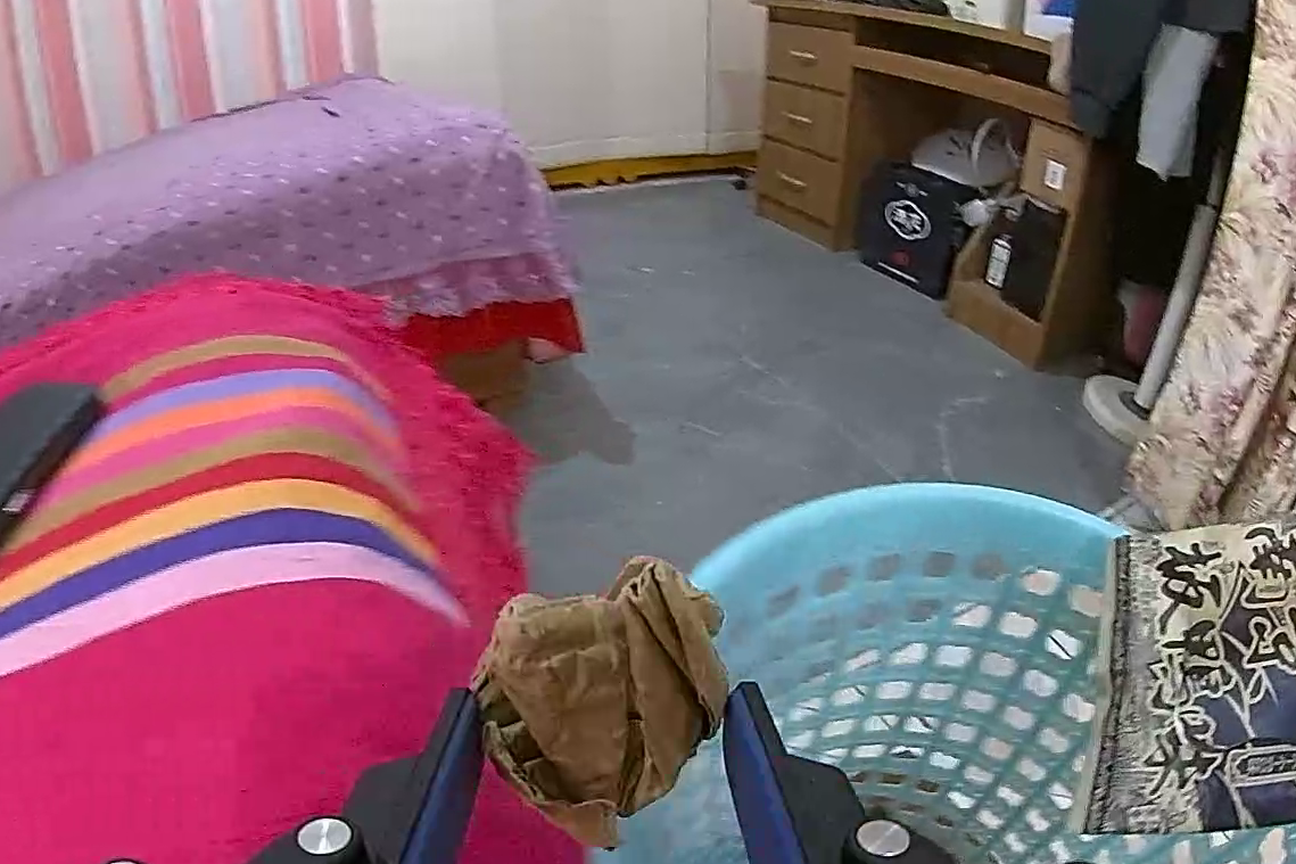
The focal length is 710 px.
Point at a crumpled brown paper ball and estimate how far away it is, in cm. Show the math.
Position in the image: (601, 691)
Edge pixels: (504, 605), (692, 756)
Size in pixels = sqrt((692 - 504)^2 + (756 - 605)^2) = 241 px
True size: about 3.9 cm
Depth = focal length * true size / size in pixels = 710 * 3.9 / 241 = 11.5 cm
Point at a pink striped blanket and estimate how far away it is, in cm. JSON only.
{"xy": [89, 664], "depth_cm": 17.2}
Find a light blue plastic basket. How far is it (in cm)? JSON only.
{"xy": [976, 630], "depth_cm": 26.3}
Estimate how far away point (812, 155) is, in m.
1.752
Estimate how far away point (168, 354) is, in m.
0.299
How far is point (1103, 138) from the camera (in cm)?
91.4
